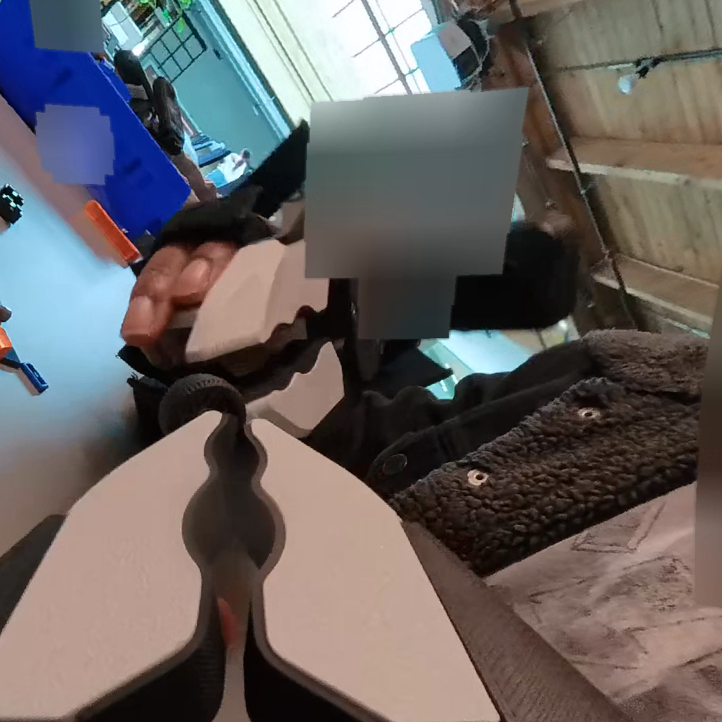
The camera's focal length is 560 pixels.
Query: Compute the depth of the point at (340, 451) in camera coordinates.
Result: 0.429 metres
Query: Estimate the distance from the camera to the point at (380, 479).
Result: 0.384 metres
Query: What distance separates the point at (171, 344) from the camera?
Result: 0.200 metres
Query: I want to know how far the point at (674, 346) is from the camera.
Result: 0.380 metres
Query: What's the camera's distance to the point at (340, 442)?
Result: 0.425 metres
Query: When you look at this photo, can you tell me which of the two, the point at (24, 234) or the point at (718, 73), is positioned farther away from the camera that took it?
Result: the point at (718, 73)
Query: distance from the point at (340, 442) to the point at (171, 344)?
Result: 0.241 metres
